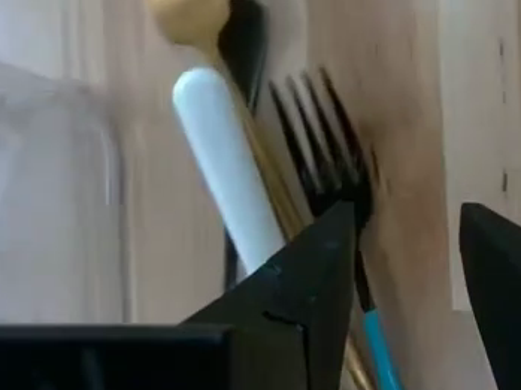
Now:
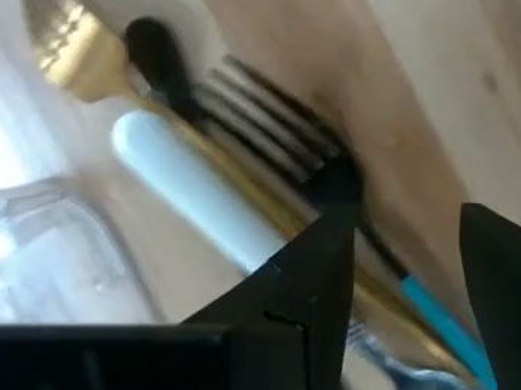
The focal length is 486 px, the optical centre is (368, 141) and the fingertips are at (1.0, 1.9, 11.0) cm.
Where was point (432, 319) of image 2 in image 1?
[374, 355]
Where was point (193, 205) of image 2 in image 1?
[213, 167]
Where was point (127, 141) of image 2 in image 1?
[185, 90]
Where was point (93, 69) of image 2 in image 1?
[191, 17]
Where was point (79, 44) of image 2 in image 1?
out of view
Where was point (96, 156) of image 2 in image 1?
[139, 87]
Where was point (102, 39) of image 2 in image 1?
out of view
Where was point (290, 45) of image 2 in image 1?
[363, 79]
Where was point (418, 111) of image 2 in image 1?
[441, 179]
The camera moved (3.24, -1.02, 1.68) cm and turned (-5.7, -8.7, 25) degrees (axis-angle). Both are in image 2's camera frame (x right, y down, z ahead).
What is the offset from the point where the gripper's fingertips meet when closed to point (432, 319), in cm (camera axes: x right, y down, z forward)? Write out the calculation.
Same point in image 1: (374, 355)
Lens distortion: small
Without the rotation = (374, 355) rotated by (5.7, 8.7, -25) degrees = (524, 268)
Shift in x = 524 − 432 = 92 px
Pixels from centre = 524 − 368 = 156 px
Depth = (focal length × move right − pixels from centre × move ahead) / shift = (486 × 3.24 − 156 × 1.68) / 92 = (1574.64 − 262.08) / 92 = 1312.56 / 92 = 14.3 cm
Right of the camera = (x − centre x) × depth / focal length = (432 − 368) × 14.3 / 486 = 1.9 cm
Down from the camera = (y − centre y) × depth / focal length = (319 − 141) × 14.3 / 486 = 5.2 cm
From the fingertips = (right, down, depth) − fingertips = (1.9, 5.2, 14.3) − (1.0, 1.9, 11.0) = (0.9, 3.3, 3.3) cm
Between the fingers? no
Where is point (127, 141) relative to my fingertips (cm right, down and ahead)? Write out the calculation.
Same point in image 1: (185, 90)
Lens distortion: small
Without the rotation = (185, 90) rotated by (5.7, 8.7, -25) degrees = (248, 109)
Shift in x = 248 − 127 = 121 px
Pixels from centre = 248 − 368 = -120 px
Depth = (focal length × move right − pixels from centre × move ahead) / shift = (486 × 3.24 − (-120) × 1.68) / 121 = (1574.64 − (-201.6)) / 121 = 1776.24 / 121 = 14.7 cm
Right of the camera = (x − centre x) × depth / focal length = (127 − 368) × 14.7 / 486 = -7.3 cm
Down from the camera = (y − centre y) × depth / focal length = (141 − 141) × 14.7 / 486 = 0.0 cm
From the fingertips = (right, down, depth) − fingertips = (-7.3, 0.0, 14.7) − (1.0, 1.9, 11.0) = (-8.3, -1.9, 3.7) cm
Between the fingers? no
